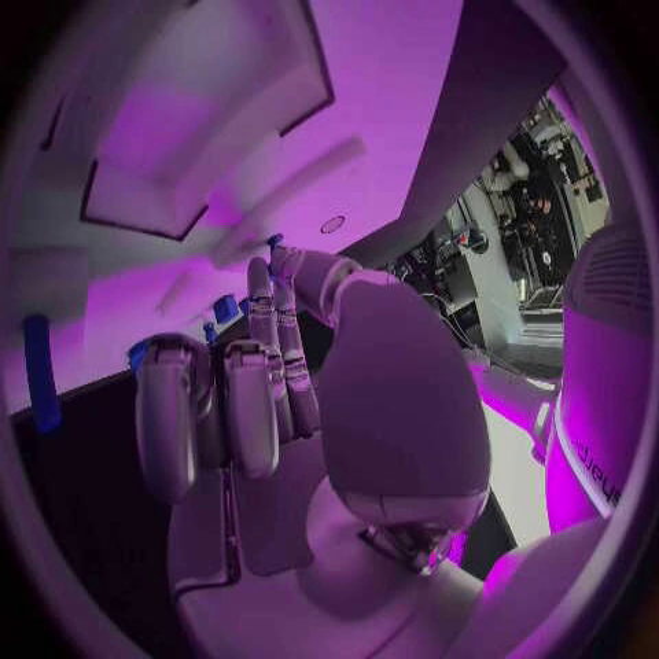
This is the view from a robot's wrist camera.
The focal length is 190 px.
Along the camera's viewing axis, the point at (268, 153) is 62 millimetres out.
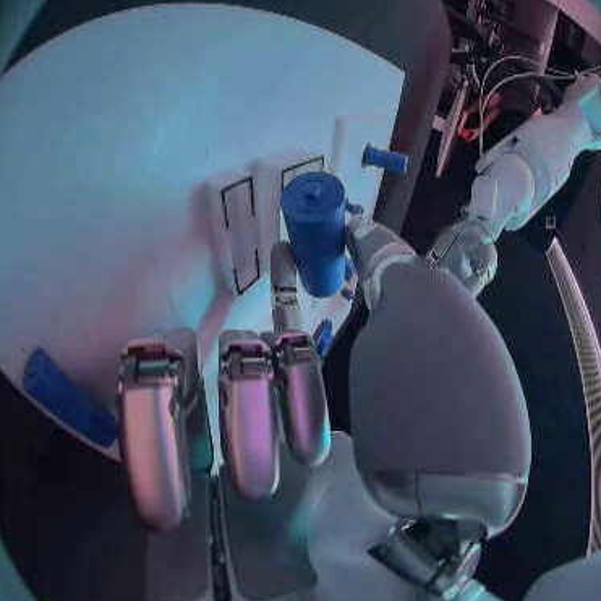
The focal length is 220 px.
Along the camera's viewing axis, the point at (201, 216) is 101 millimetres out.
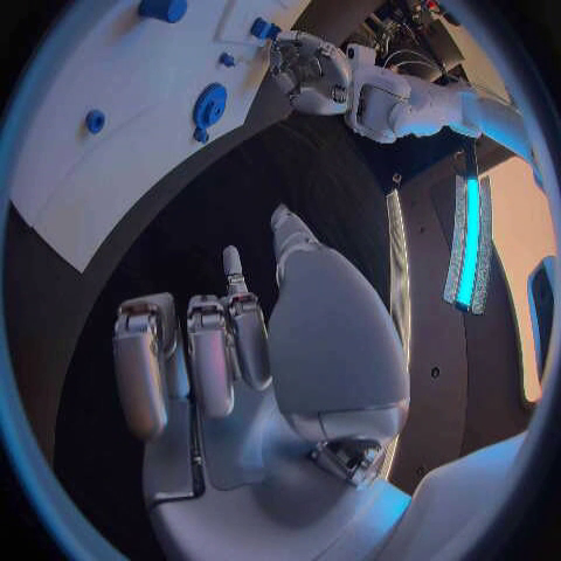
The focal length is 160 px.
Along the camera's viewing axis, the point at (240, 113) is 263 millimetres out.
